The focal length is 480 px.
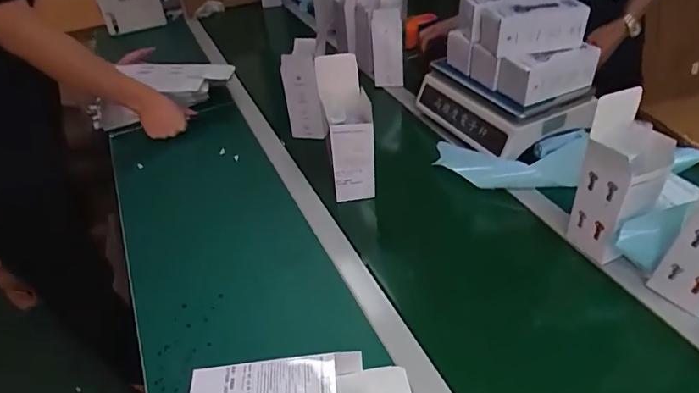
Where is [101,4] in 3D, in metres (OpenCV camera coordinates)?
(-0.807, -0.624, 1.552)

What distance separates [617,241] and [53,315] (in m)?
1.863

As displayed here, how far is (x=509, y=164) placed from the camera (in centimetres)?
86.3

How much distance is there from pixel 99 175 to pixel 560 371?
4.283 ft

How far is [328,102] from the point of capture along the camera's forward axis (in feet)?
2.704

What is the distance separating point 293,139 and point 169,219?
0.337 m

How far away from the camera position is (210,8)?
1.677 m

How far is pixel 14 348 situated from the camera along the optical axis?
5.835ft

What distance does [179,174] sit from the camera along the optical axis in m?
1.070

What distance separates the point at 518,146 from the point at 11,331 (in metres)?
1.895

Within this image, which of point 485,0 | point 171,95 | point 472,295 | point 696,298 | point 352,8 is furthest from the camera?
point 352,8

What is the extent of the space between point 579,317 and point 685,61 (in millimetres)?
1427

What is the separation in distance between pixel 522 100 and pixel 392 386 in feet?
1.763

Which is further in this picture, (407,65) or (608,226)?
(407,65)

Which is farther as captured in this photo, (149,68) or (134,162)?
(149,68)

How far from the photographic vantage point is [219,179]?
1.032m

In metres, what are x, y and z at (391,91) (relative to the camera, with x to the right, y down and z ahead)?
(0.106, -0.265, 1.197)

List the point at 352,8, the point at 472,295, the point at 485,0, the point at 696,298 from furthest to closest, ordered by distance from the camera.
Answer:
the point at 352,8 > the point at 472,295 > the point at 485,0 > the point at 696,298

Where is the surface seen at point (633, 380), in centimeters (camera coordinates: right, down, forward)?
(45.3, 29.4, 76.2)

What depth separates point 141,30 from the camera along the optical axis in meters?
1.565

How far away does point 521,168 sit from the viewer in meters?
0.848

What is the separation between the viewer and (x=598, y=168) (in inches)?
25.45

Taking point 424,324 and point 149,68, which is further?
point 149,68
